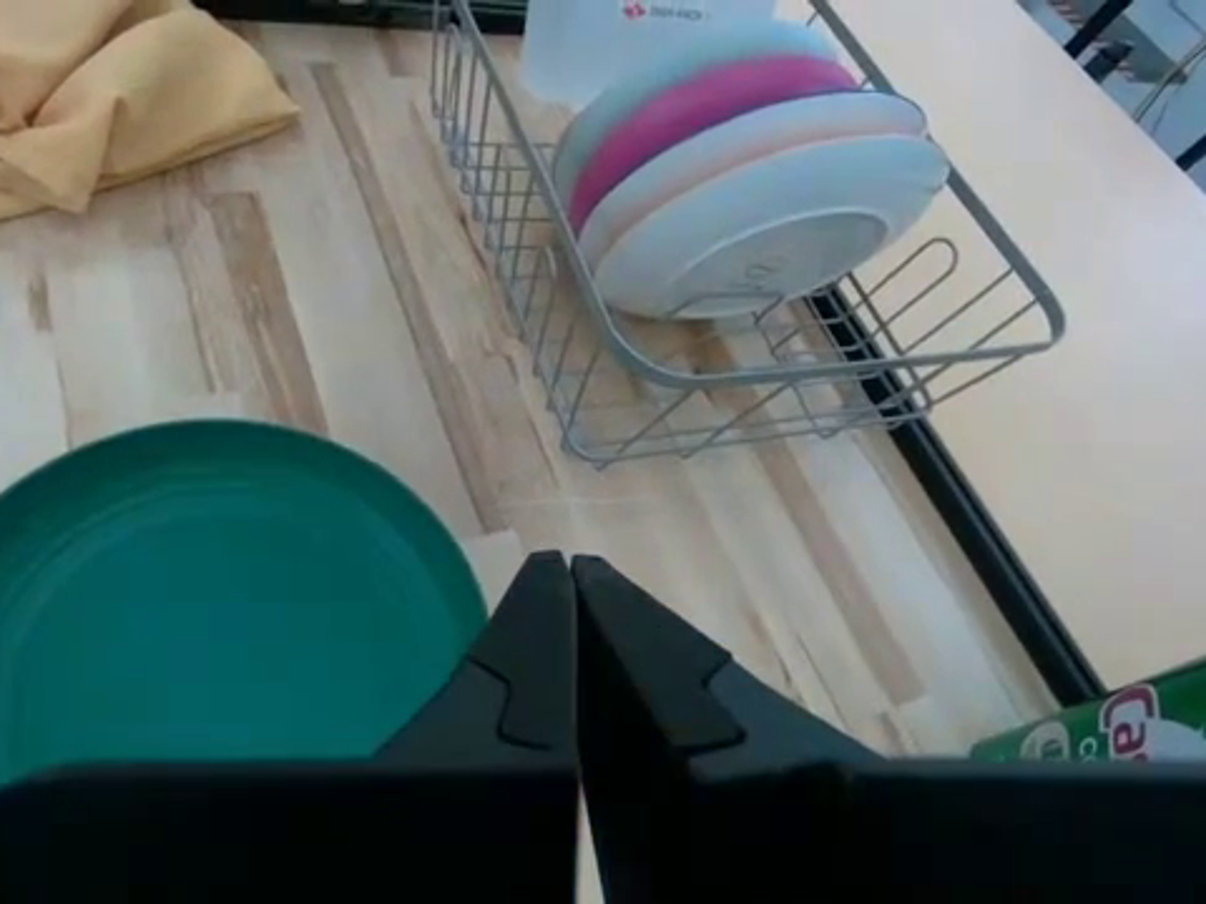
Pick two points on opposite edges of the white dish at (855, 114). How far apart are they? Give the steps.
Real size ≈ 17.9 cm
Opposite edges: (587, 220), (901, 98)
Size in the image = √((901 − 587)² + (220 − 98)²) = 337 px
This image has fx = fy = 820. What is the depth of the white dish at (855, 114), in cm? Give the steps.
Depth = focal length × real size ÷ size in the image = 820 × 17.9 ÷ 337 = 43.6 cm
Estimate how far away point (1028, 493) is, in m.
0.632
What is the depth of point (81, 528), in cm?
38.6
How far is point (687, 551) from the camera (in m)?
0.503
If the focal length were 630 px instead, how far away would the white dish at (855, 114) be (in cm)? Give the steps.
Depth = focal length × real size ÷ size in the image = 630 × 17.9 ÷ 337 = 33.5 cm
